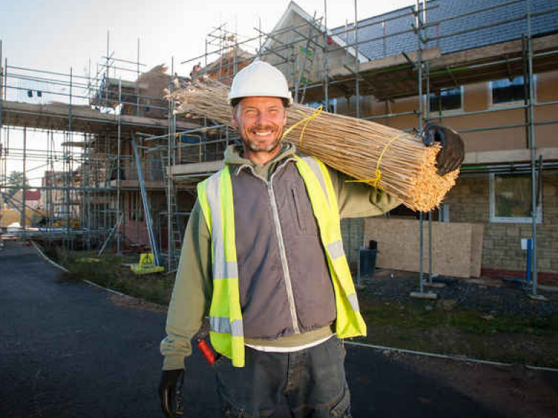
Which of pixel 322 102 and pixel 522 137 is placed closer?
pixel 522 137

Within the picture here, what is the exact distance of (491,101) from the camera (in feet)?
32.3

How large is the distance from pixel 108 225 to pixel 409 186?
2022 cm

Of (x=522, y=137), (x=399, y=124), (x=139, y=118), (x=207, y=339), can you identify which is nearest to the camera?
(x=207, y=339)

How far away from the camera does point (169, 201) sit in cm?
1102

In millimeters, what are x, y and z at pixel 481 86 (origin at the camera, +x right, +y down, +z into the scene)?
(5330, -3220, 9962)

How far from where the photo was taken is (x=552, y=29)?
29.8 feet

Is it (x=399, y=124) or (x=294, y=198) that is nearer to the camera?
(x=294, y=198)

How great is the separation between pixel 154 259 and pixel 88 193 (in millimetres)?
6942

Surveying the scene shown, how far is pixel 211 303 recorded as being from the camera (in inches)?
70.8

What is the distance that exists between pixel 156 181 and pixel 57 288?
8.19 meters

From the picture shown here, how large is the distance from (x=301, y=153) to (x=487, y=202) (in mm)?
9161

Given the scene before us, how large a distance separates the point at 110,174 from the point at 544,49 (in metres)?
15.9

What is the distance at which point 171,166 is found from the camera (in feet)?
37.2

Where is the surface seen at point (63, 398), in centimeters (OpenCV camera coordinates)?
(-208, 183, 362)

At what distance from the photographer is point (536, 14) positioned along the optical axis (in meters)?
7.16

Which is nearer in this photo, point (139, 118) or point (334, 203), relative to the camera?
point (334, 203)

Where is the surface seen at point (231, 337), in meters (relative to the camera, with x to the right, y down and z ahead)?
(-0.21, 0.57, 1.65)

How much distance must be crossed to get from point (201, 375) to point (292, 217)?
9.74 feet

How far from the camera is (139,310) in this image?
6758 millimetres

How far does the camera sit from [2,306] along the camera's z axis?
714 centimetres

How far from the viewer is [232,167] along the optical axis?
6.36 ft

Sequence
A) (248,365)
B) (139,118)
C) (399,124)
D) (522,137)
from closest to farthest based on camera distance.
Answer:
(248,365) < (522,137) < (399,124) < (139,118)
